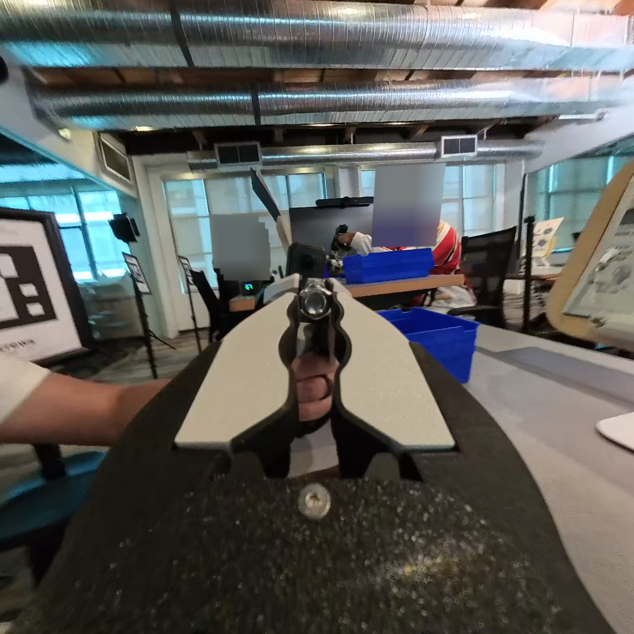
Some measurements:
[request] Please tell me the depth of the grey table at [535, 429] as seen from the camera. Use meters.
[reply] about 0.318 m
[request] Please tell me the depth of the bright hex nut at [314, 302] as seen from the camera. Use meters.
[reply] about 0.143 m
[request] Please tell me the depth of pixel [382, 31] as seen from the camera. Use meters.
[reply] about 2.270 m
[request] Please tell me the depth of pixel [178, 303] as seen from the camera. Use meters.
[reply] about 4.767 m
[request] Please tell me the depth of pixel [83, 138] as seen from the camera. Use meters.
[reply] about 3.299 m
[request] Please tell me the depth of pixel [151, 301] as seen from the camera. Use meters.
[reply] about 4.473 m
